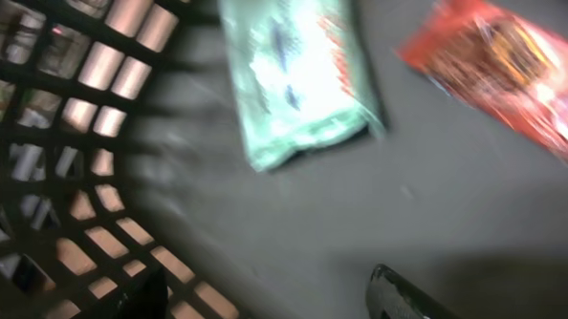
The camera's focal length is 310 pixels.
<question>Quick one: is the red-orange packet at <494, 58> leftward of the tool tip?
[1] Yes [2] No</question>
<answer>[2]</answer>
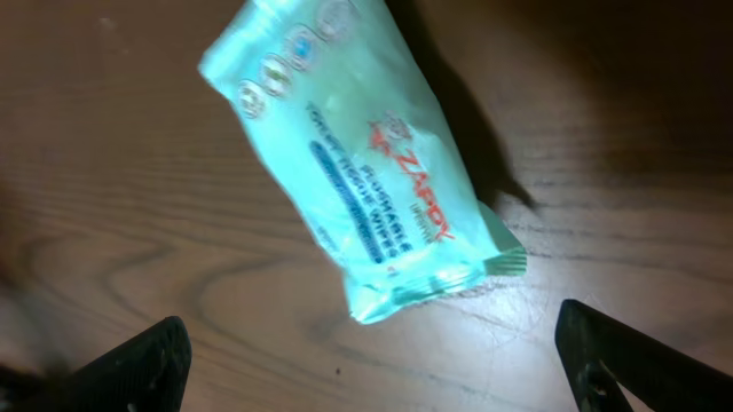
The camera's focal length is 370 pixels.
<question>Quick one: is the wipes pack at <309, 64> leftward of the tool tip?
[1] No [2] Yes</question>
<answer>[2]</answer>
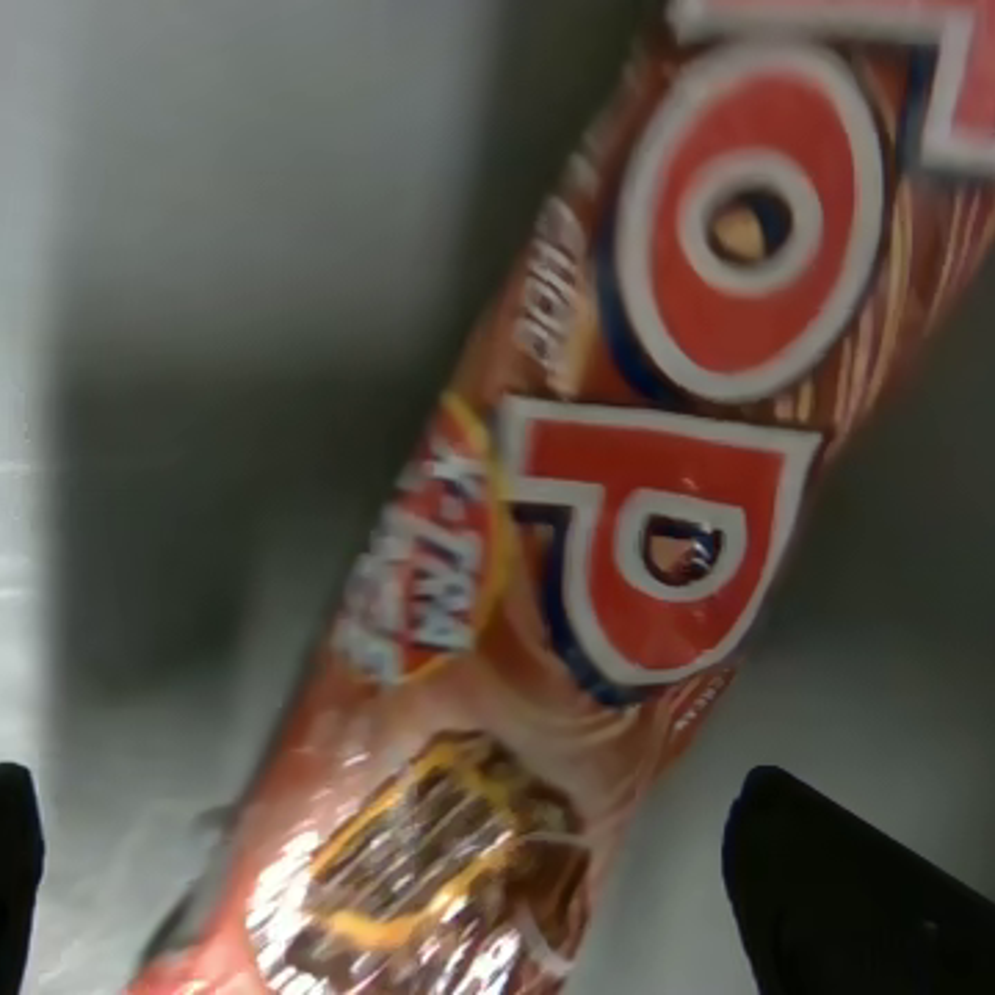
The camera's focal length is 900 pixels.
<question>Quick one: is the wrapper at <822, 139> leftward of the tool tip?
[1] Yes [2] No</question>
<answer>[2]</answer>
